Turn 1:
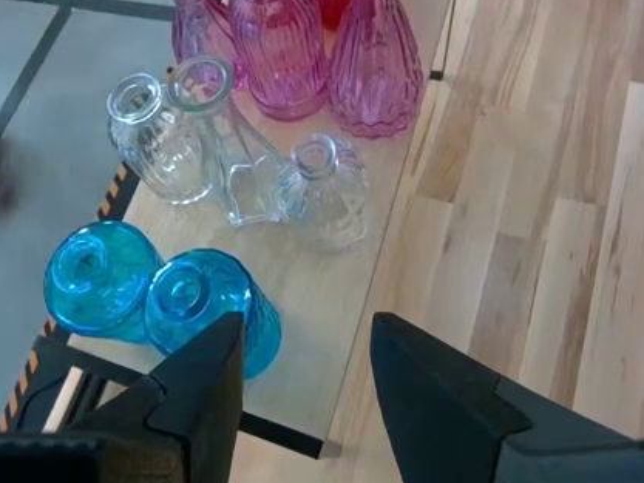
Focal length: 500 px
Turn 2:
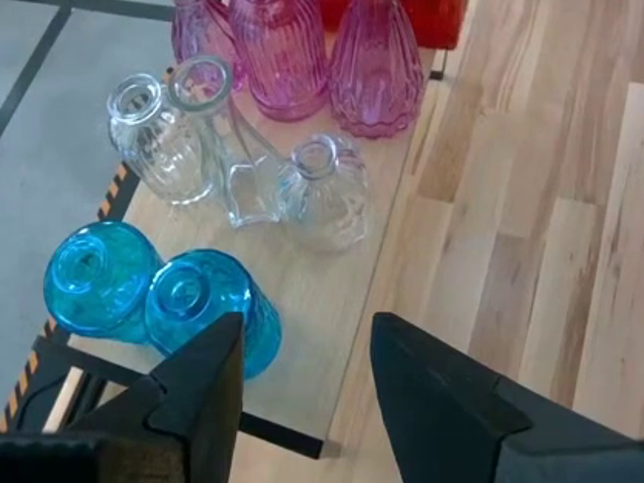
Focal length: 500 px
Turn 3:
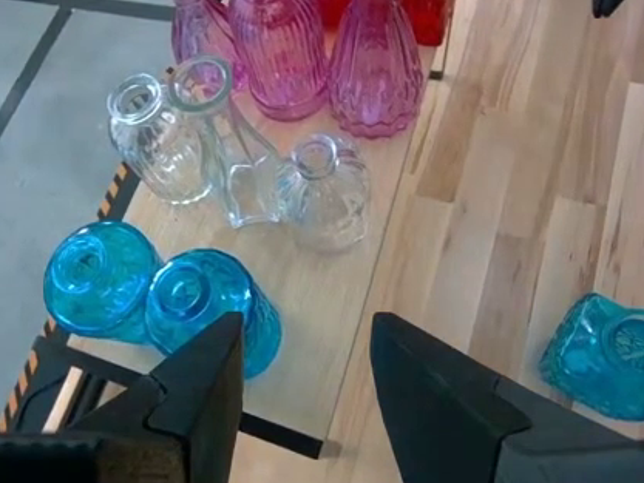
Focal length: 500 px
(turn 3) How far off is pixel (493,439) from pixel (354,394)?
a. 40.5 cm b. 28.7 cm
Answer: a. 40.5 cm
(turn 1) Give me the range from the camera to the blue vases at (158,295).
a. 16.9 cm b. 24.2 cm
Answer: b. 24.2 cm
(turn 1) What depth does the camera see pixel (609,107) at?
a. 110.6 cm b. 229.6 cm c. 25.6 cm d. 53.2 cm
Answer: d. 53.2 cm
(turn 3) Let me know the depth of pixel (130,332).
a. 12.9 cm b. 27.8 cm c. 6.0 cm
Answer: b. 27.8 cm
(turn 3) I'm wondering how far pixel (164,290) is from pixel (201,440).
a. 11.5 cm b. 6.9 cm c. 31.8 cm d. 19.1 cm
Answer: d. 19.1 cm
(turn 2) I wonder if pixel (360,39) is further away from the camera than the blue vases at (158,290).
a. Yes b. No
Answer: a. Yes
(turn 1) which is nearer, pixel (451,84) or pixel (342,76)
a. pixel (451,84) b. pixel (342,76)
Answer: b. pixel (342,76)
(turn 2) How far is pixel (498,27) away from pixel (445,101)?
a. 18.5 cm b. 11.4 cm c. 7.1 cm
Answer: b. 11.4 cm
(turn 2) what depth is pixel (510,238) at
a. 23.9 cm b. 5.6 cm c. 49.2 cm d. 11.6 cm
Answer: c. 49.2 cm
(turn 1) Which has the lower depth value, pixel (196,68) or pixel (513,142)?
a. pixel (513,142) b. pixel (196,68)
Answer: b. pixel (196,68)
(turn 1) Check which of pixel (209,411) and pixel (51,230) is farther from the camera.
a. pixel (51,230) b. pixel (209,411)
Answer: a. pixel (51,230)
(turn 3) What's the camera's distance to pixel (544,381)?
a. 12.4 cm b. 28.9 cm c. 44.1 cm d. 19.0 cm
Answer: c. 44.1 cm
